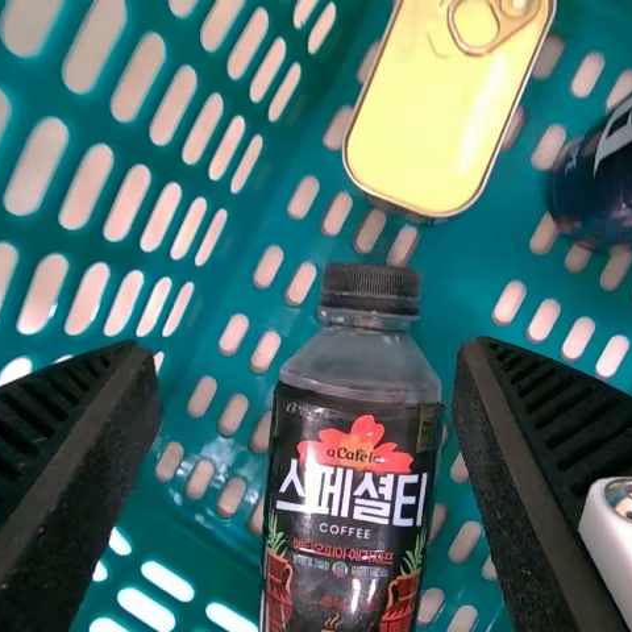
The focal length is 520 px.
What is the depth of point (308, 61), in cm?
21.6
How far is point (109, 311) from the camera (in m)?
0.18
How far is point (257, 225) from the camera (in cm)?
24.7
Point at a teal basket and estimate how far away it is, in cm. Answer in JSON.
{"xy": [136, 178], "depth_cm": 15.9}
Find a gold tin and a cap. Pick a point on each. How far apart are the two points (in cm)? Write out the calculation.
Gold tin: pixel (443, 88), depth ~ 19.2 cm
Cap: pixel (352, 286), depth ~ 19.0 cm
Difference across the image ~ 8.2 cm
Depth difference = 19.2 - 19.0 = 0.2 cm
Total distance = sqrt(difference across the image**2 + depth difference**2) = sqrt(8.2**2 + 0.2**2) = 8.2 cm
